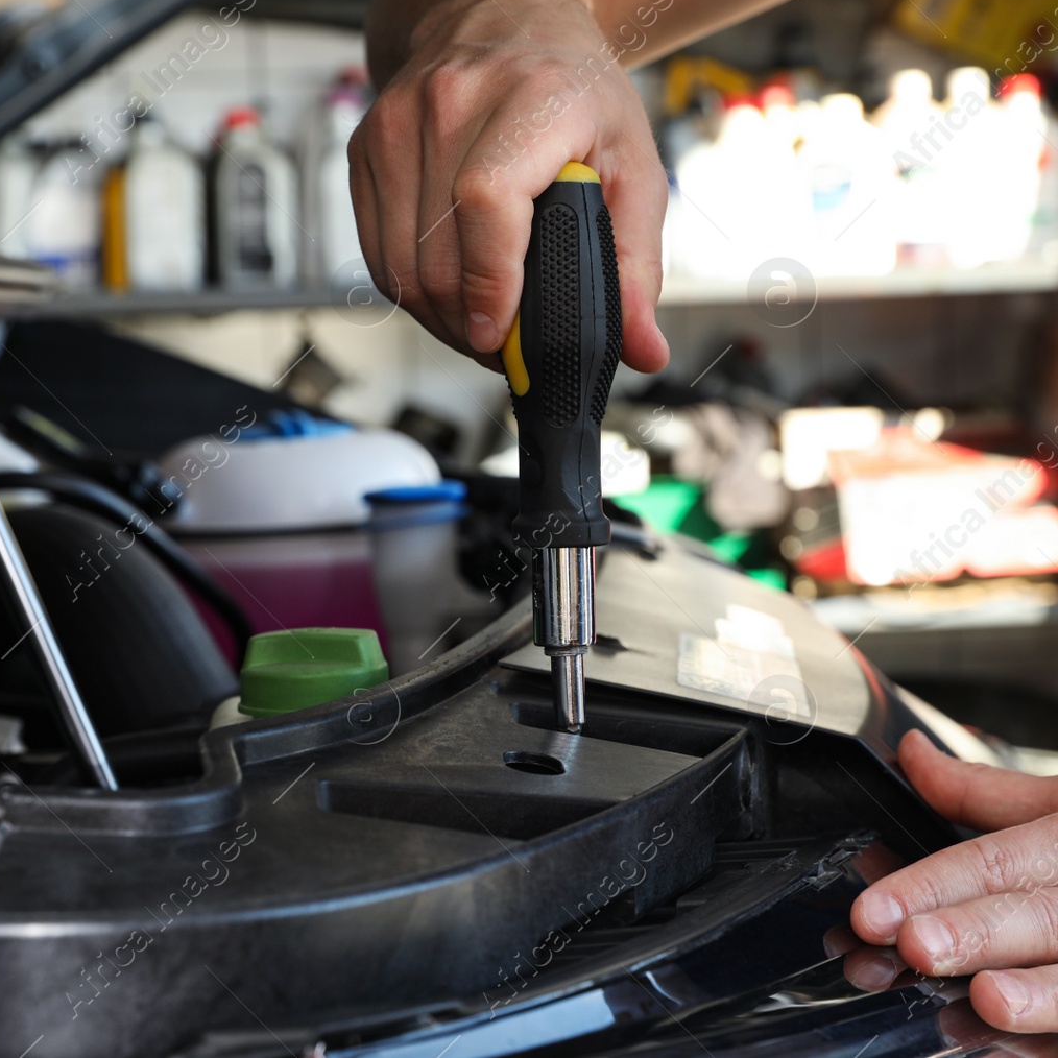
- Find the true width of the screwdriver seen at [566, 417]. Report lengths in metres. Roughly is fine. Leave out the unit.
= 0.03
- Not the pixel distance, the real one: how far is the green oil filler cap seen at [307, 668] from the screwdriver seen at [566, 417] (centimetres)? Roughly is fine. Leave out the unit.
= 14
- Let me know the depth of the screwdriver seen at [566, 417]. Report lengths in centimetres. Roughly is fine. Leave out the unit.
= 72
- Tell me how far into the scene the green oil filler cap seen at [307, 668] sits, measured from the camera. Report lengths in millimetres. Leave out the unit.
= 722
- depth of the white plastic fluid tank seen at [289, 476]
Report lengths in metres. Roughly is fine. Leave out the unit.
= 1.10
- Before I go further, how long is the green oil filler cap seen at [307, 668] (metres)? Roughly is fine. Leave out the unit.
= 0.06
